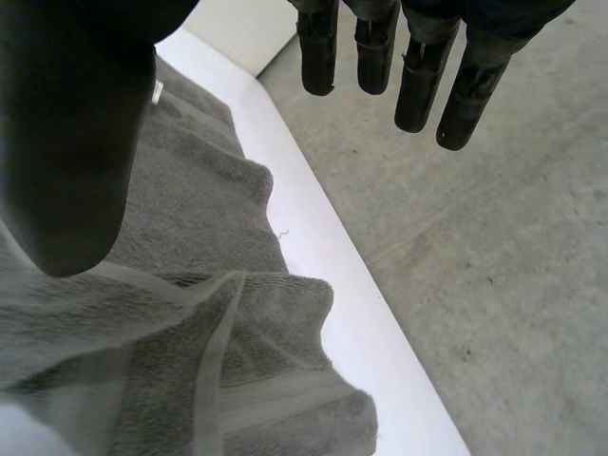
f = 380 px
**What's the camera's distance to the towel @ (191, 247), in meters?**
Around 0.361 meters.

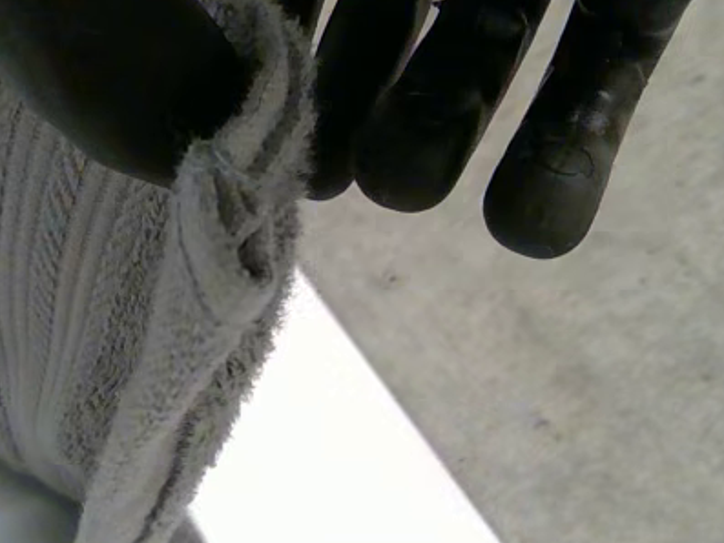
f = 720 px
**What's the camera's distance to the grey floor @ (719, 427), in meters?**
Around 0.648 meters.

